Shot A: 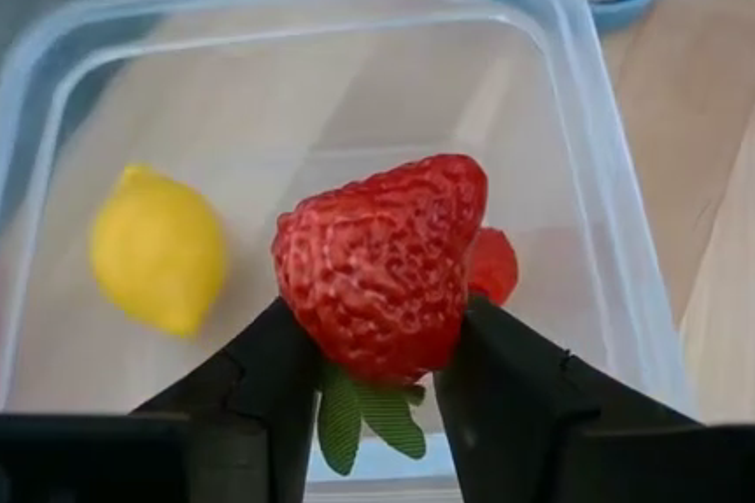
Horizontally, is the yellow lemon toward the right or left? left
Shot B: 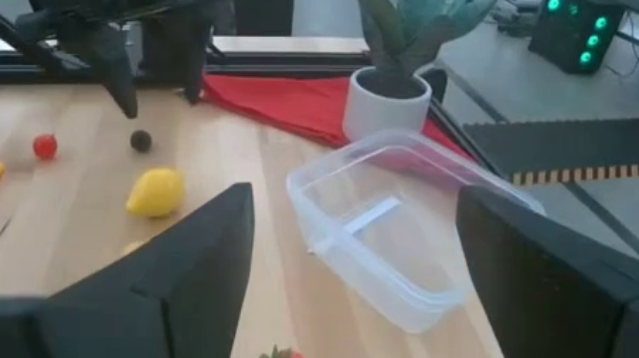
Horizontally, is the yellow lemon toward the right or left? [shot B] left
